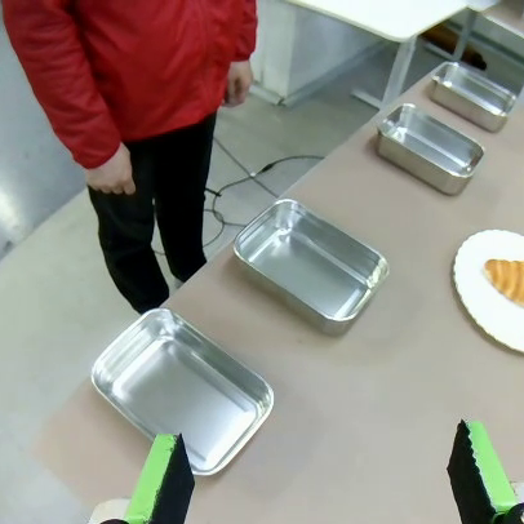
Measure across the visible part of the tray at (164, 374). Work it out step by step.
True span ≈ 13.0 cm
Edges: (146, 434), (215, 345)
Span in pixels = √((215 − 146)² + (434 − 345)²) = 113 px
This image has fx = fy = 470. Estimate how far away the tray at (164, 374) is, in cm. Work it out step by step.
Depth = focal length × true span ÷ span in pixels = 470 × 13.0 ÷ 113 = 54.1 cm
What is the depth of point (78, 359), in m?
1.488
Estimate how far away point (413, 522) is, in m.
0.493
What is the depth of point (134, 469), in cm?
49.0
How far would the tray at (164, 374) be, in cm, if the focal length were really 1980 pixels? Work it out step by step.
Depth = focal length × true span ÷ span in pixels = 1980 × 13.0 ÷ 113 = 227.8 cm
